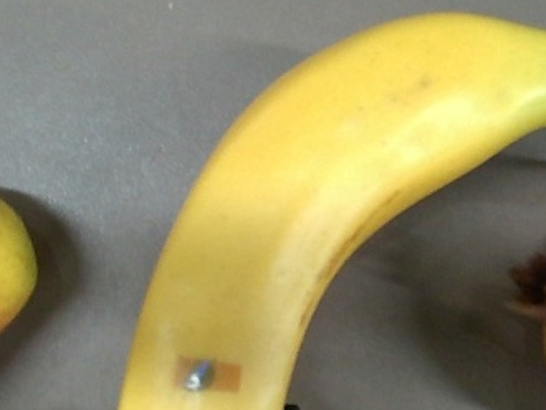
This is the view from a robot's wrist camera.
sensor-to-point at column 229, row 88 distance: 19.0 centimetres
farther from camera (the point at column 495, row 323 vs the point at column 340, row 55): The point at column 495, row 323
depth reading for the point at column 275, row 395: 11.8 centimetres
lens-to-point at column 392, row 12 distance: 19.2 centimetres
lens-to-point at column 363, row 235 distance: 12.8 centimetres
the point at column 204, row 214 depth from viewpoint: 12.2 centimetres
